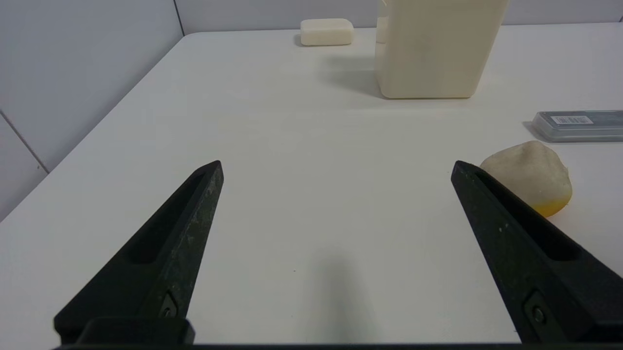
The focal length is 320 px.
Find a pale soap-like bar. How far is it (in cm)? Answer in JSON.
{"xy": [326, 32], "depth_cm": 50.0}
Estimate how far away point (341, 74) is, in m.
0.433
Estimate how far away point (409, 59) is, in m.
0.334
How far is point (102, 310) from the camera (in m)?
0.062
